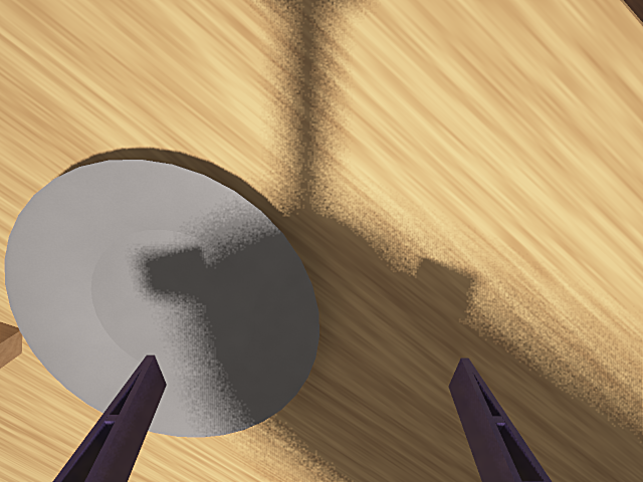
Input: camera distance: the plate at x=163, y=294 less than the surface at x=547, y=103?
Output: no
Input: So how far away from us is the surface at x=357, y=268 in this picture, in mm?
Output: 165 millimeters
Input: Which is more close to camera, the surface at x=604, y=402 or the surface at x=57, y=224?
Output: the surface at x=57, y=224
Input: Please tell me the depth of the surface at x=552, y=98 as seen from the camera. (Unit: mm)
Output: 133 millimeters
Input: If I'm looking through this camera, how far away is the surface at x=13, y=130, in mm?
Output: 152 millimeters
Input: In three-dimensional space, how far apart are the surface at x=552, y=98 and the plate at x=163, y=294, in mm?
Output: 203 millimeters
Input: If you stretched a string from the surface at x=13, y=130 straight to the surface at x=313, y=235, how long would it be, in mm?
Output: 149 millimeters
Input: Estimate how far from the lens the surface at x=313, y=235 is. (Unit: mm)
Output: 161 millimeters
